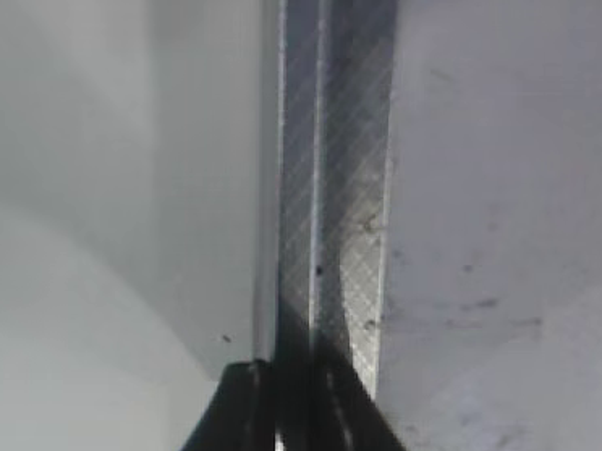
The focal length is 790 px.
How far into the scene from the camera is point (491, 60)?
110mm

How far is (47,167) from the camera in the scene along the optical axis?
114 millimetres

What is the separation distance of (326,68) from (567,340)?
62 mm

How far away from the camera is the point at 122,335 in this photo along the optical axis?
0.411 feet

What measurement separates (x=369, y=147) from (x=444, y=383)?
43mm

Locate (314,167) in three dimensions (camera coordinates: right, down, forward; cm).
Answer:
(0.2, -0.8, 11.0)

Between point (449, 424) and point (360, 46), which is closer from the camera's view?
point (360, 46)

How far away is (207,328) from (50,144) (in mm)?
38

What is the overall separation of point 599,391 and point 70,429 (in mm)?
88

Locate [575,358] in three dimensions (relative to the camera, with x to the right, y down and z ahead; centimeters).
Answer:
(4.5, 2.2, 13.4)

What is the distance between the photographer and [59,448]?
130 mm

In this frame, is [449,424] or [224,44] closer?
[224,44]

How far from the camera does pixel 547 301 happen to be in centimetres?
12.9

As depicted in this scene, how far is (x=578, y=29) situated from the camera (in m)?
0.111

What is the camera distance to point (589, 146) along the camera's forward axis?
11.8cm

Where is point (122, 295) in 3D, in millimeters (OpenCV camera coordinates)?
(-28, 11, 123)

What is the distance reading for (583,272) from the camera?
12.8 cm

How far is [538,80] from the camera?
0.112m

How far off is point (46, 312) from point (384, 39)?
0.065 metres
